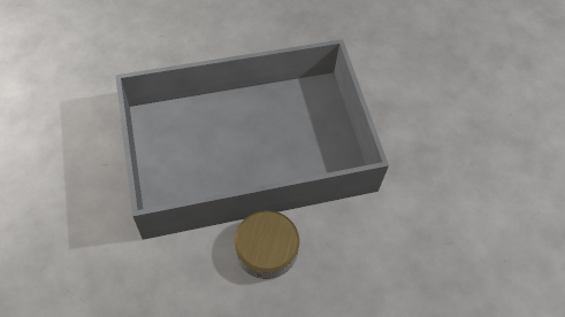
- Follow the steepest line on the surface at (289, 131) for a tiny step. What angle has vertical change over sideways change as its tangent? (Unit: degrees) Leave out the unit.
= 0
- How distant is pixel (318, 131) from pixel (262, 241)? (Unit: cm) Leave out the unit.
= 20
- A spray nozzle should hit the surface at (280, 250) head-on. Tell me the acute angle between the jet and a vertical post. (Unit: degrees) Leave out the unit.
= 0
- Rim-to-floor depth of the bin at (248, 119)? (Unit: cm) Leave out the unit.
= 7
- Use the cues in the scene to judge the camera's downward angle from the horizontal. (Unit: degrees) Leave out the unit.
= 62
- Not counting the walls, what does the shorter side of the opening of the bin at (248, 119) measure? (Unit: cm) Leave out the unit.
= 20
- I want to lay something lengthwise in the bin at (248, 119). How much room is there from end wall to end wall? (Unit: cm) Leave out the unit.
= 32
